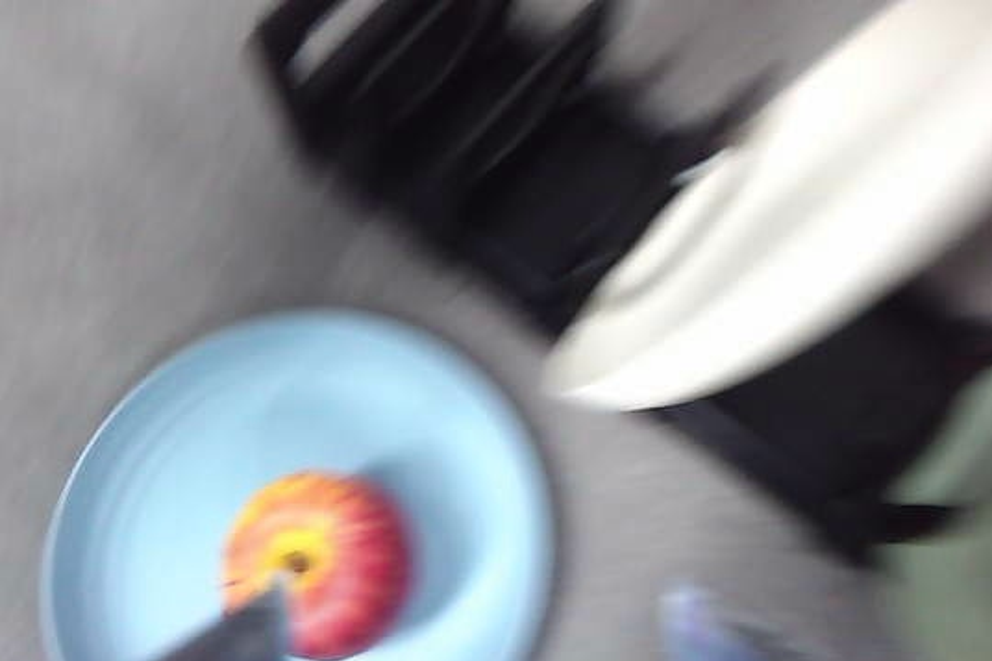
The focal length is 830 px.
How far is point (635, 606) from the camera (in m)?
0.349
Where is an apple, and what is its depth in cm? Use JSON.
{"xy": [326, 528], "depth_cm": 28.7}
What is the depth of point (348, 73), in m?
0.370
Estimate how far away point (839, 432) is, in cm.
35.9
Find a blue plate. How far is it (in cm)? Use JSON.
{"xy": [334, 389], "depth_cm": 37.1}
